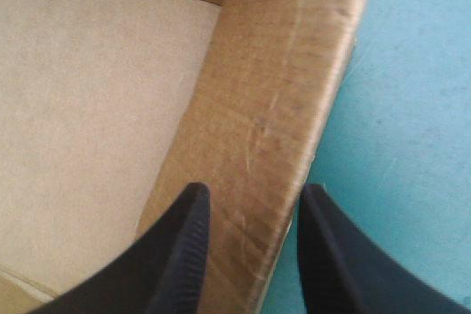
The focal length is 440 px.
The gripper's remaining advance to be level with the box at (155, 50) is 12 centimeters.
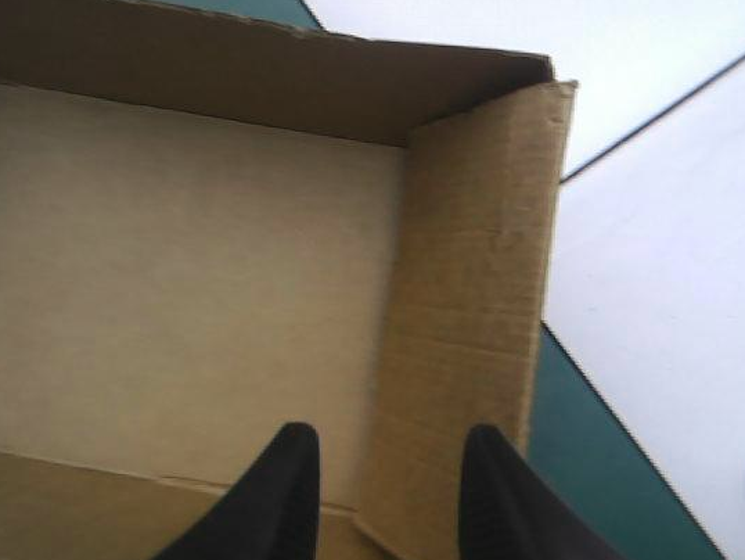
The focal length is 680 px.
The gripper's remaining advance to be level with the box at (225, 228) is 22 centimeters.
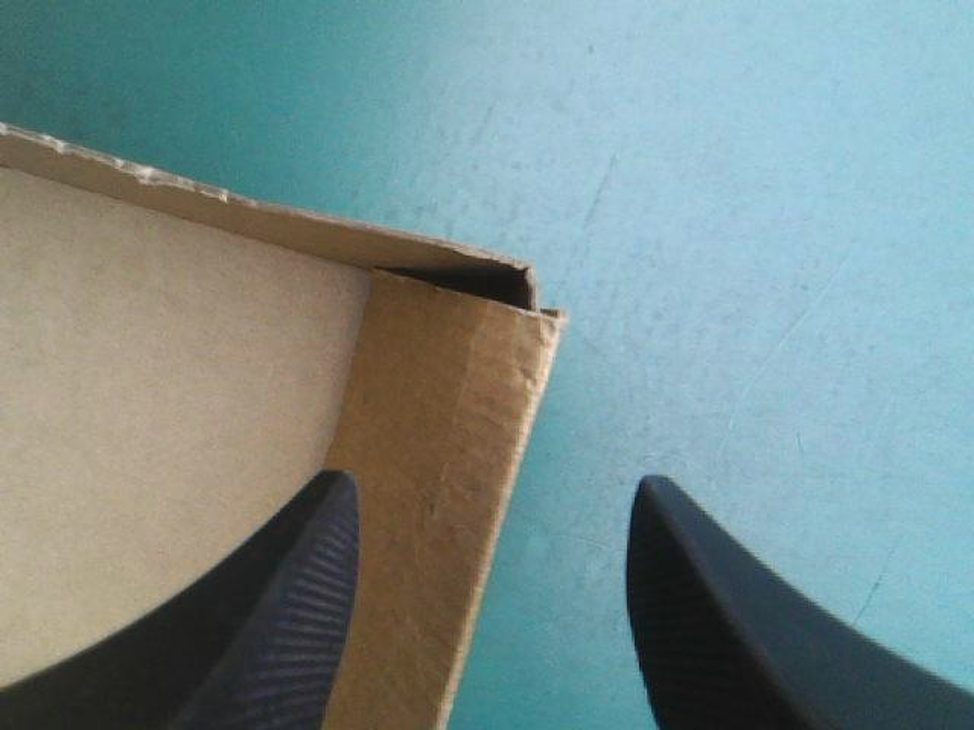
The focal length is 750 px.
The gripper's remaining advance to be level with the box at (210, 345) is 13 centimeters.
